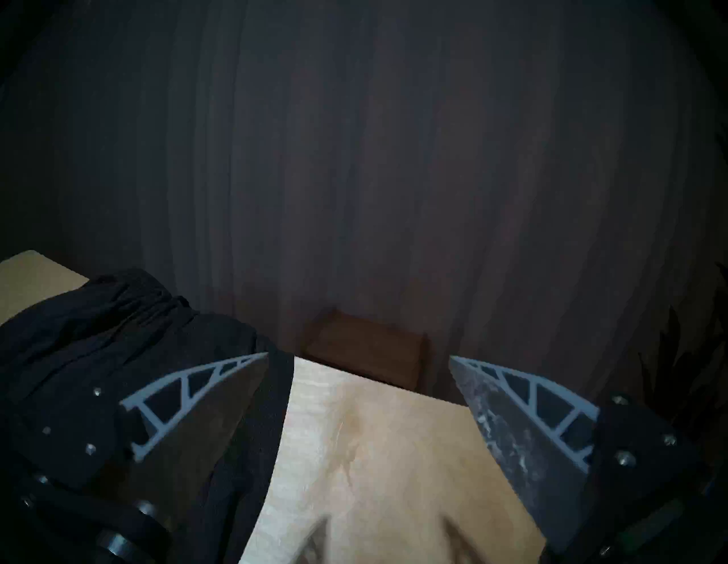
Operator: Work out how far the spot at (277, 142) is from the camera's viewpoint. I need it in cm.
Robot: 91.7 cm
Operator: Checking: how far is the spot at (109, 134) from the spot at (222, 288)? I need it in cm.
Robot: 96.2 cm
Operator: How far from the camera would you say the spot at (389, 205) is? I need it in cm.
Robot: 88.7 cm
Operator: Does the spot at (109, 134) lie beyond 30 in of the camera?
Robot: yes
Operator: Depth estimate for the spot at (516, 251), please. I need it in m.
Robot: 0.778 m
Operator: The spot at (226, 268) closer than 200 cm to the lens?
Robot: yes
